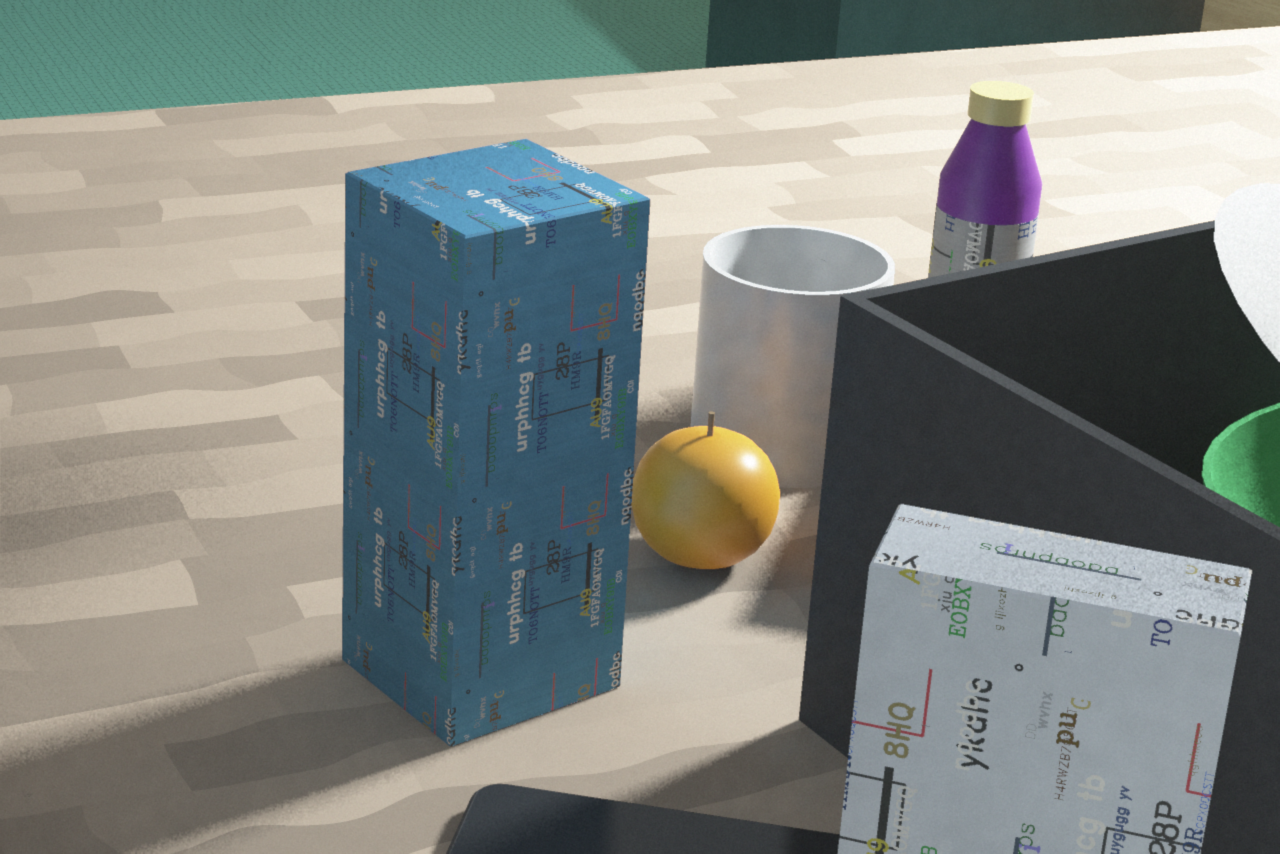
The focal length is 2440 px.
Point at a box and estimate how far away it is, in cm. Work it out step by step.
Pixel: (489, 431)
Edge pixels: (492, 731), (498, 144)
Span in the image = sqrt((498 - 492)^2 + (731 - 144)^2) = 587 px
Real span: about 21.2 cm
Depth = focal length * real span / span in the image = 2440 * 21.2 / 587 = 88.1 cm
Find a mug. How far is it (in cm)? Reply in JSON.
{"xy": [777, 336], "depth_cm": 105.6}
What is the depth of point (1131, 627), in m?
0.62
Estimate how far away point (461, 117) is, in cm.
154.1
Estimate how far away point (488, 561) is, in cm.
85.4
